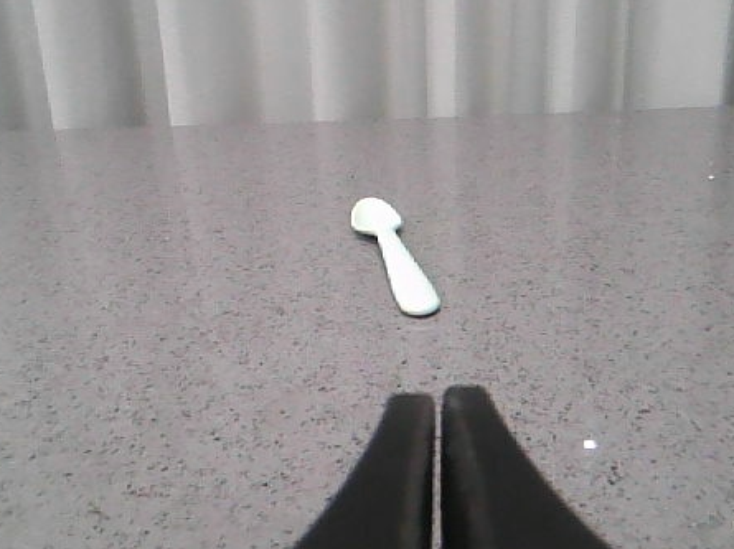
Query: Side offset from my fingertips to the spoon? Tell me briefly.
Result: Maybe 3.0 cm left.
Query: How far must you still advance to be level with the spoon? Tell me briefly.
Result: Still 39.8 cm.
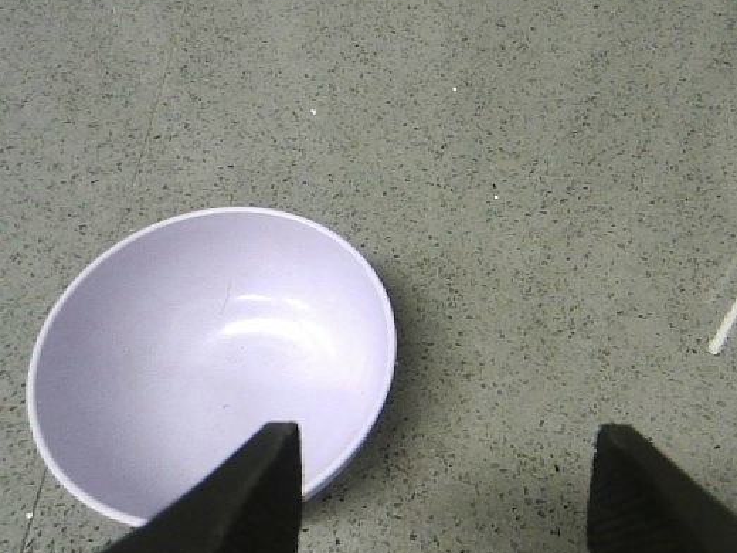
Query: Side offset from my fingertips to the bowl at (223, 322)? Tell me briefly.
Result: Maybe 10.1 cm left.
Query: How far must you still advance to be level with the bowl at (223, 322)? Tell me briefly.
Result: Still 19.4 cm.
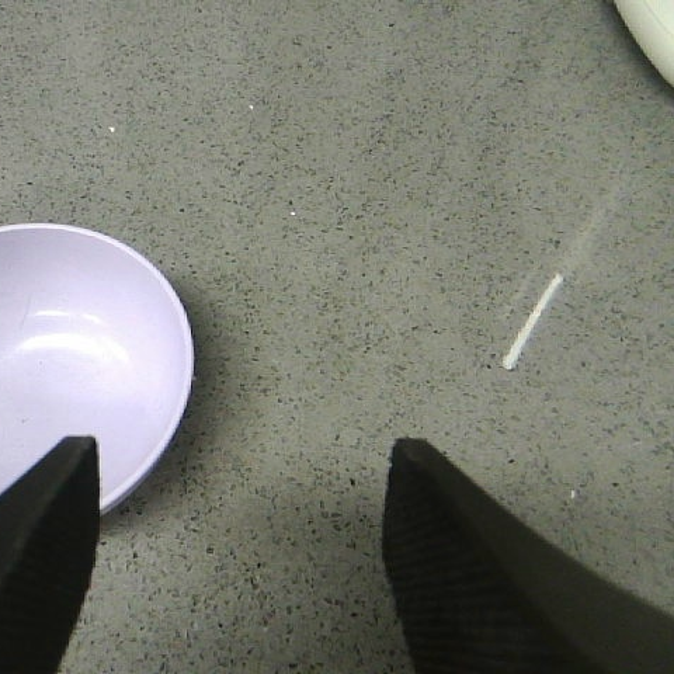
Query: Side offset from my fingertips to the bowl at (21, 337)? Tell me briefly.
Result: Maybe 10.1 cm left.
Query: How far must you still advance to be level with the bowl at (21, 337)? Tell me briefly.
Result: Still 19.4 cm.
